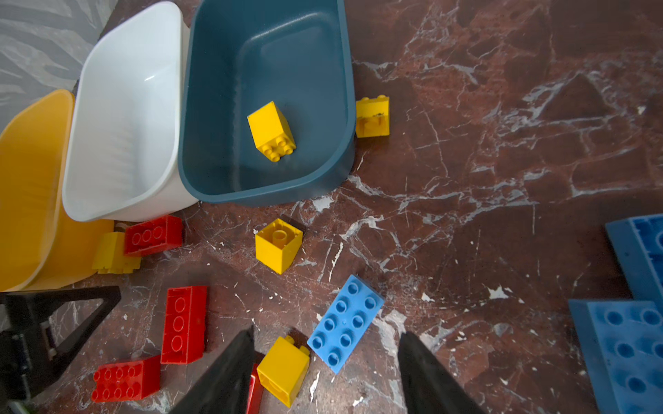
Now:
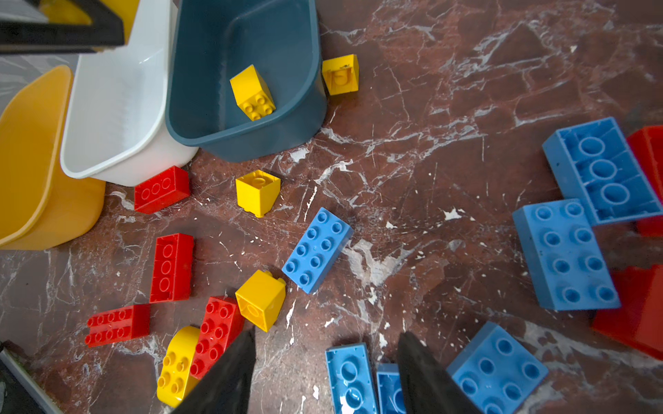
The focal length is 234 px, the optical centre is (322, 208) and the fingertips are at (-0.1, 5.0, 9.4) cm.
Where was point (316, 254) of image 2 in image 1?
[345, 330]
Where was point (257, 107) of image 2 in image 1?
[277, 148]
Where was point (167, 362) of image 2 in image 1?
out of view
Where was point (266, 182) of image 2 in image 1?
[288, 238]
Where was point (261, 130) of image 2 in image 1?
[287, 191]
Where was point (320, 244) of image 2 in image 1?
[350, 320]
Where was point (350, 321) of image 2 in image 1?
[381, 403]
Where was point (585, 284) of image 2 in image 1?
out of view
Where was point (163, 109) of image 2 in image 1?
[175, 155]
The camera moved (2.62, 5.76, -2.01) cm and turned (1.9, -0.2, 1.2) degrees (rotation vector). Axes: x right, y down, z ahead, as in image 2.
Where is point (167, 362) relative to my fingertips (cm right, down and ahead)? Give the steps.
In image 1: out of view, so can't triangulate
Depth ≈ 22.0 cm
Right of the camera ≈ -14.6 cm
Down from the camera ≈ 13.6 cm
From the fingertips = (right, down, depth) - fingertips = (-14.6, 13.6, 22.0) - (-0.1, 5.0, 9.4) = (-14.5, 8.6, 12.6) cm
Between the fingers? no
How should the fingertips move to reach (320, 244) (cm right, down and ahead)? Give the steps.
In image 1: (350, 320)
Lens distortion: small
With the camera's turn undone = (350, 320) rotated by (-1.9, 0.2, -1.2) degrees = (354, 329)
Shift in y = 329 - 244 = 85 px
Pixels from centre = 329 - 208 = 121 px
Depth = (focal length · move down - pixels from centre · move ahead) / shift = (234 · 5.76 - 121 · (-2.01)) / 85 = (1347.84 - (-243.21)) / 85 = 1591.05 / 85 = 18.7 cm
Right of the camera ≈ -0.2 cm
Down from the camera ≈ 2.7 cm
From the fingertips = (right, down, depth) - fingertips = (-0.2, 2.7, 18.7) - (-0.1, 5.0, 9.4) = (-0.1, -2.3, 9.3) cm
Between the fingers? no
